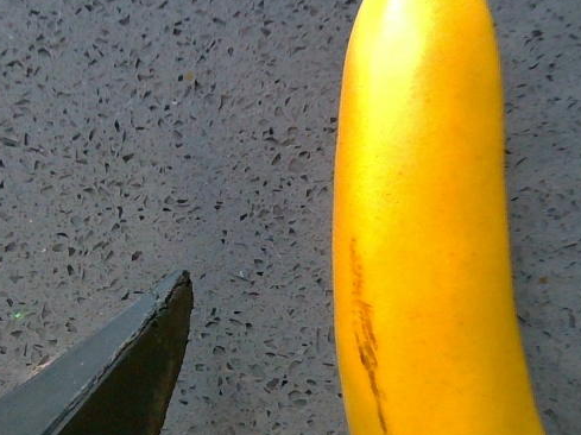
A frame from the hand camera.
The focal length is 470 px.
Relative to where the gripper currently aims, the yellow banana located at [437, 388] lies 0.3 inches to the right and 0.1 inches down.
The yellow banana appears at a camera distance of 3.3 inches.
